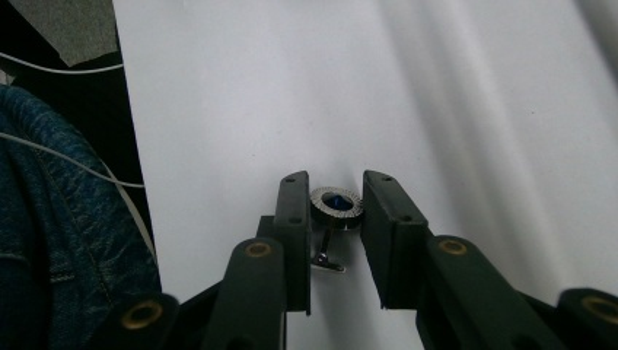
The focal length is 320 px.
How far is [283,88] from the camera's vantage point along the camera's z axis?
12.2 centimetres

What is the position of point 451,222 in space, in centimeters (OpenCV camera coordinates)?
(5.0, 1.7, 11.1)

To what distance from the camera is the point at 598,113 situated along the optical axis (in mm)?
116

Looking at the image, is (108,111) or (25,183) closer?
(25,183)

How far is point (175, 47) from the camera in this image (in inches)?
5.00

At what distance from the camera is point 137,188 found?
21.6cm

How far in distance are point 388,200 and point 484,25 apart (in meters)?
0.094

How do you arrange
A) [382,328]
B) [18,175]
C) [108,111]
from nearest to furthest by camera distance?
[382,328], [18,175], [108,111]

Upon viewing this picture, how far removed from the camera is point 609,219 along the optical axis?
0.109m

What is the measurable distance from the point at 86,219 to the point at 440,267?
19.0 centimetres

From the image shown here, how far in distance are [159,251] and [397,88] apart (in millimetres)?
106

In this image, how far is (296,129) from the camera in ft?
0.391

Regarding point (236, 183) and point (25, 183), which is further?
point (25, 183)

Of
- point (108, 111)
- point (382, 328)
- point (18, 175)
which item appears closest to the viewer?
point (382, 328)

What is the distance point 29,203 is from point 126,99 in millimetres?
101

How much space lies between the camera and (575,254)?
10.7cm

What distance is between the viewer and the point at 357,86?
12.1cm

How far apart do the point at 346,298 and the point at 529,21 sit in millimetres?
128

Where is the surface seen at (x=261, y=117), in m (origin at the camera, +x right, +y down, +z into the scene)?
(-0.018, -0.022, 0.120)

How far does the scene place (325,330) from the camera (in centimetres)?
10.6

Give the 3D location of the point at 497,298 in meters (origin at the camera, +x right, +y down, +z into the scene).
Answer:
(0.032, 0.021, 0.053)

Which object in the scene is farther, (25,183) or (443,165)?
(25,183)

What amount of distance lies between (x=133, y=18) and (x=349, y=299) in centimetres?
14.0
